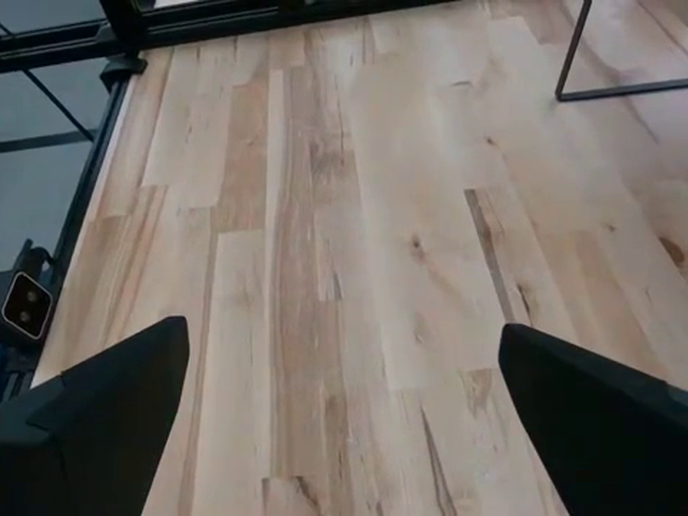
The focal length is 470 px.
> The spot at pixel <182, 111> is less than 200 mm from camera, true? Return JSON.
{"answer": false}
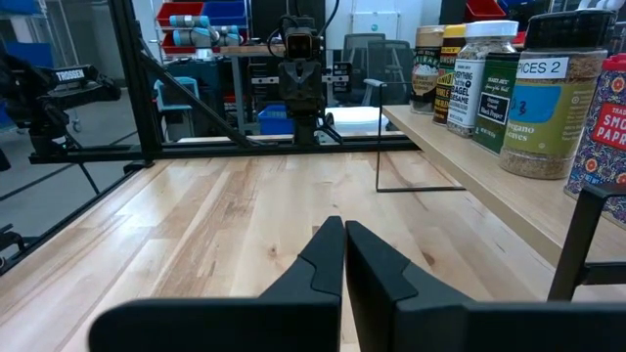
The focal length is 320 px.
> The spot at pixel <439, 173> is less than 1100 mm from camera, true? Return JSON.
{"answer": true}
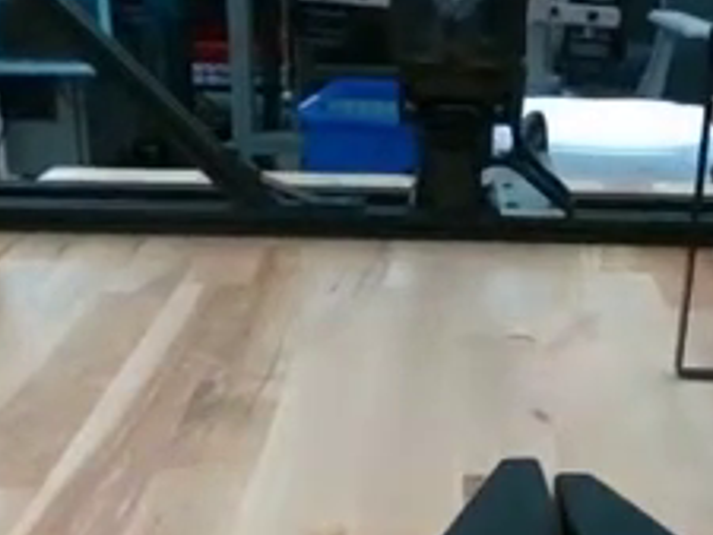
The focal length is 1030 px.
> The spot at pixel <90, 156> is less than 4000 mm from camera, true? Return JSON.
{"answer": true}
